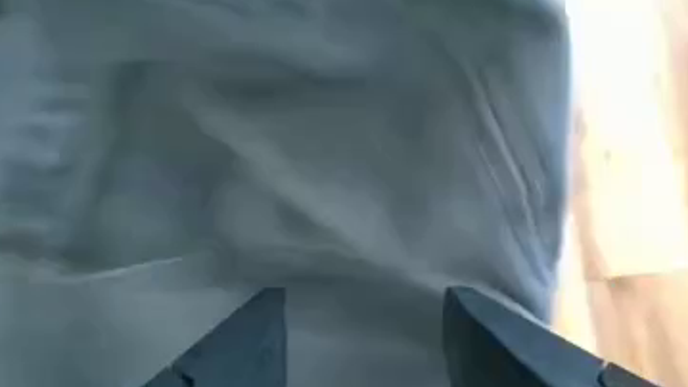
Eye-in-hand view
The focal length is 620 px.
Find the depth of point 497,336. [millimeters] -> I'd estimate 84 millimeters.
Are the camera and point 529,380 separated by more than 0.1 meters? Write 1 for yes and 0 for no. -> 0
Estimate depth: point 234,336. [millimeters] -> 82 millimeters from the camera.
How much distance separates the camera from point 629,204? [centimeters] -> 28.3 centimeters.
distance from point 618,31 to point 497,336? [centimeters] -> Around 26.3 centimeters.
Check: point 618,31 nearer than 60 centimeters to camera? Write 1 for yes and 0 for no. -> 1
